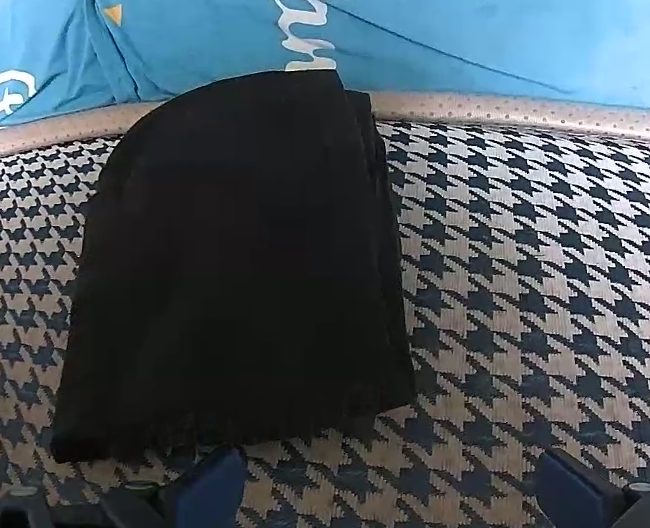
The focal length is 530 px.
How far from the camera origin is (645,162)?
311mm

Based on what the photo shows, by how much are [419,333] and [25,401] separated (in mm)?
203

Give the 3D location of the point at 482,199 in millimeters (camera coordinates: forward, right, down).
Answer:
(292, 88, -38)

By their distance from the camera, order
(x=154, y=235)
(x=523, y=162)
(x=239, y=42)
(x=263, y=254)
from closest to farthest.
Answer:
(x=263, y=254) < (x=154, y=235) < (x=523, y=162) < (x=239, y=42)

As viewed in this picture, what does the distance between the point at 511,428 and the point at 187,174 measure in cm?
19.7

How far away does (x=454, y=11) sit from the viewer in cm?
34.1

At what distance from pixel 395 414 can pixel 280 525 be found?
0.215 feet

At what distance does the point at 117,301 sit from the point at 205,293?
0.051 m

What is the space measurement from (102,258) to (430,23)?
265 millimetres

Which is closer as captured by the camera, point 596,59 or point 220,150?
point 220,150

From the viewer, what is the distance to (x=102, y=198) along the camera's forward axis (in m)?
0.291

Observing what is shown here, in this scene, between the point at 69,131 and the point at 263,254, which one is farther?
the point at 69,131

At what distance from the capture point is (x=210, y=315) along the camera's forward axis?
21.7 centimetres

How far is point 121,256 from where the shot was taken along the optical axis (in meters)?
0.254

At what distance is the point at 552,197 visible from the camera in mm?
289

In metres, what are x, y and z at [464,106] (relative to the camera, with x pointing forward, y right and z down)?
(0.351, 0.094, -0.112)

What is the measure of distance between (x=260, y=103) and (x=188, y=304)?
12.3 centimetres

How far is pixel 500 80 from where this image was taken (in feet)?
1.178

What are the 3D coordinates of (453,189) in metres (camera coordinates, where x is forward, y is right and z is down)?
(0.299, 0.073, -0.043)

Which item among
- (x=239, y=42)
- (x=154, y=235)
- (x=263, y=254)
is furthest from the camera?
(x=239, y=42)

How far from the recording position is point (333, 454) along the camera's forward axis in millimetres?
205

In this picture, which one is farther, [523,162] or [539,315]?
[523,162]

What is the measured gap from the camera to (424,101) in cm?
36.1
